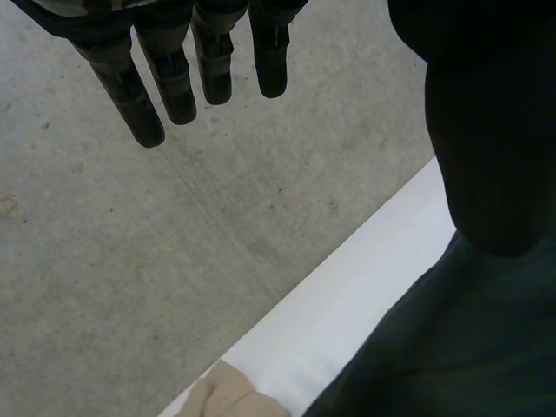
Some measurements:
Prompt: Report the point-to-point distance between pixel (136, 199) and pixel (285, 172). Report lengths in cm.
Response: About 28.6 cm

Prompt: What's the z-distance of pixel (141, 396) from the camera? Report lengths in cm.
Response: About 54.9 cm

Prompt: In the actual world, pixel (106, 396) is how far from pixel (141, 396)? Report lengths in cm.
Response: About 5.2 cm

Prompt: i need the depth for pixel (144, 322)
Report lengths in cm.
Response: About 56.6 cm

Prompt: Depth check: which is nearer the camera, pixel (285, 172) or pixel (136, 199)?
Response: Pixel (136, 199)

Prompt: Estimate how far from the lens pixel (106, 396) is. Report lengths in cm.
Response: About 53.3 cm

Prompt: Is the gap between the camera and pixel (112, 284) smaller than 30 cm? Answer yes or no.
Response: No

Prompt: Checking: how far is pixel (429, 222) from my camera right now? Report lengths in cm.
Response: About 50.6 cm

